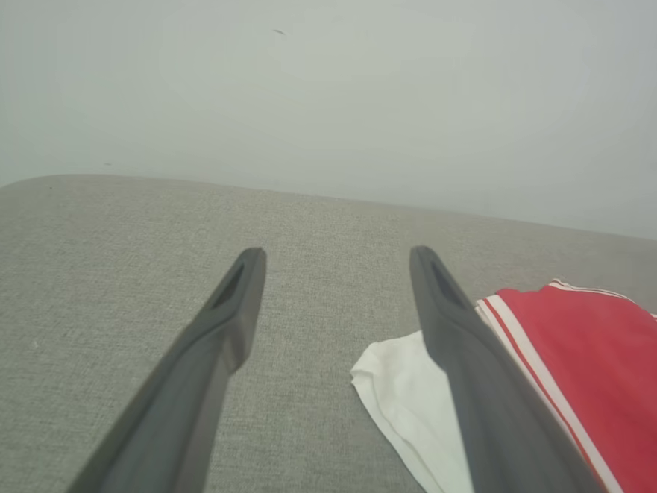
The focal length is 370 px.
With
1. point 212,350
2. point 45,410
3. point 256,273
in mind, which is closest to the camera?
point 212,350

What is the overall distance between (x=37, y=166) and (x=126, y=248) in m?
0.45

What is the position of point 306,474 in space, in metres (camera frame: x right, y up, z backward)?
(-0.011, -0.109, -0.177)

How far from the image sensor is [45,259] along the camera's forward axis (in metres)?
0.28

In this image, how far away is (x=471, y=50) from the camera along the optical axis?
48.1cm

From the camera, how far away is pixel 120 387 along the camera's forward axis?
0.20 meters

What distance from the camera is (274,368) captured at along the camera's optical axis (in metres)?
0.22

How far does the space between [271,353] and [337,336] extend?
0.145 feet

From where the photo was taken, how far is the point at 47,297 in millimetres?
252

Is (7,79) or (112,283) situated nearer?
(112,283)

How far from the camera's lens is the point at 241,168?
0.59 metres

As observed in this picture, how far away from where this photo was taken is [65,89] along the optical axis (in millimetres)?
531

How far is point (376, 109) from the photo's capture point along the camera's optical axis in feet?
1.74

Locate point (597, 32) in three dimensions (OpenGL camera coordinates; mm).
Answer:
(373, 298, -459)

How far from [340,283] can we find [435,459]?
0.459ft

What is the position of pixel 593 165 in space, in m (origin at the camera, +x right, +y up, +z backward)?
(0.438, 0.133, -0.564)

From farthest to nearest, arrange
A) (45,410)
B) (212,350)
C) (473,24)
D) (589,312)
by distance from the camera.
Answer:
(473,24), (589,312), (45,410), (212,350)

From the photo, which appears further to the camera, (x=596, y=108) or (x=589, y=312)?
(x=596, y=108)

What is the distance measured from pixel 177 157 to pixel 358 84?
304 millimetres

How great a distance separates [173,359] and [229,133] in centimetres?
53.9

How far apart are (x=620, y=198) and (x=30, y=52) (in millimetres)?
951

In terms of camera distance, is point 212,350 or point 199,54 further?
point 199,54

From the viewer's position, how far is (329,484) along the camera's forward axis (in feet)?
0.57
